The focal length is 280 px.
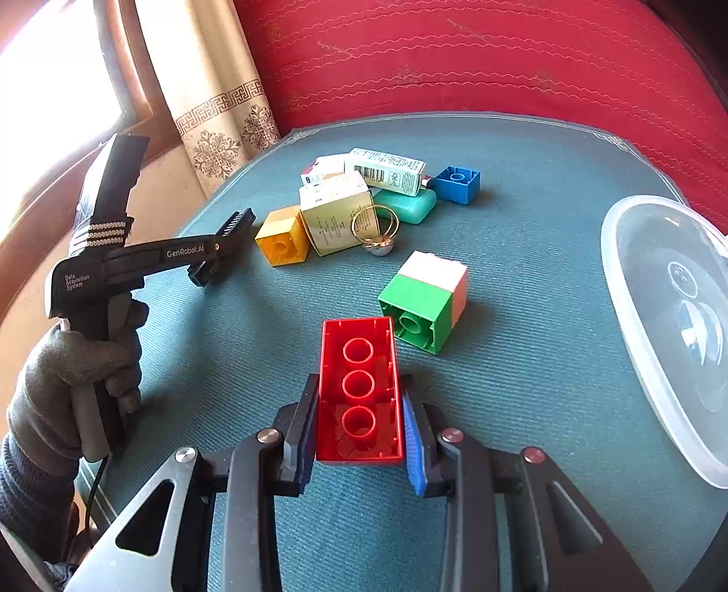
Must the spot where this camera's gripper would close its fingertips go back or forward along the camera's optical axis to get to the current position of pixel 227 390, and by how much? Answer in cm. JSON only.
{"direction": "forward", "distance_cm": 2.7}

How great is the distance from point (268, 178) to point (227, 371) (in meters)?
0.322

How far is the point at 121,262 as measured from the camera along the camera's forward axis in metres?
0.110

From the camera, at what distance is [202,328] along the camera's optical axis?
0.198 meters

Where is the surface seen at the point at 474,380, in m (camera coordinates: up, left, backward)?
(-0.033, -0.056, -0.124)

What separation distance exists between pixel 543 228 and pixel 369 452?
19.8 centimetres

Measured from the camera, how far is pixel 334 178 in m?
0.204

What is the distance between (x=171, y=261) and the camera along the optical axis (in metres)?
0.139

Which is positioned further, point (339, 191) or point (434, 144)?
point (434, 144)

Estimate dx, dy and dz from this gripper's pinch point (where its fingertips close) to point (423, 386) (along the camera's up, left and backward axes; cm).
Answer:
(0.0, -3.0, -0.1)

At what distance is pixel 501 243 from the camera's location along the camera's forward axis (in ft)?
0.579

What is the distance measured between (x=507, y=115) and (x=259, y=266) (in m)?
0.526

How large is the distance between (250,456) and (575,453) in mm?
133

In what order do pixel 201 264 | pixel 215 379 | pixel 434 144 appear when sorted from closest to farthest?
pixel 215 379 → pixel 201 264 → pixel 434 144

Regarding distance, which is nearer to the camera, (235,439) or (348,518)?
(348,518)

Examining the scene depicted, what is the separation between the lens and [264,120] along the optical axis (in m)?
0.547

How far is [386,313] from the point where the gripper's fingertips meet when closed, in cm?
3.9

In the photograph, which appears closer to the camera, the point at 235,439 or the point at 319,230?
the point at 235,439

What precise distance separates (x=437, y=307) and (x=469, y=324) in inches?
1.44

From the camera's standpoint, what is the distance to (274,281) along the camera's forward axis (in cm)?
20.9

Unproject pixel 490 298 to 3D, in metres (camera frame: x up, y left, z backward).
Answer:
(0.008, -0.077, -0.151)

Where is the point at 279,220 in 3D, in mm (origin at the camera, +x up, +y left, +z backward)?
(73, 63, -209)

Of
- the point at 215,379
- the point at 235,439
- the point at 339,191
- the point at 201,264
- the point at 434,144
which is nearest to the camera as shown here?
the point at 235,439

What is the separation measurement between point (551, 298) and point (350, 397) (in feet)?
0.427

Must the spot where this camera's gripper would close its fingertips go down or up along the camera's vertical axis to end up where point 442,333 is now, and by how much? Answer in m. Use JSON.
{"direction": "up", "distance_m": 0.026}

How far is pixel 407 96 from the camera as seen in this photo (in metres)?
0.491

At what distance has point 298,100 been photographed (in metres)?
0.565
